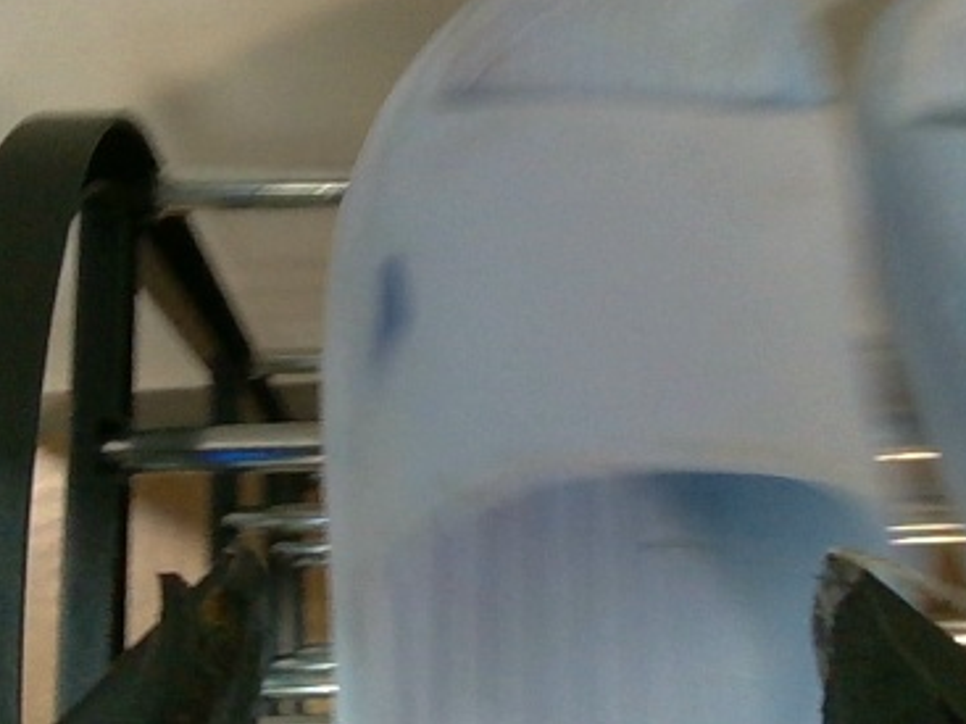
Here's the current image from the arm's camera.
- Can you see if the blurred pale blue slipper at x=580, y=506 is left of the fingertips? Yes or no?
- no
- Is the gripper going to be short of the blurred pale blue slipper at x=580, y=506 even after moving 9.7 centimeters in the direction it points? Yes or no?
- no
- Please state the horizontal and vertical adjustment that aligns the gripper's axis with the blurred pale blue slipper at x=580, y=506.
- right: 1.8 centimeters / down: 5.0 centimeters
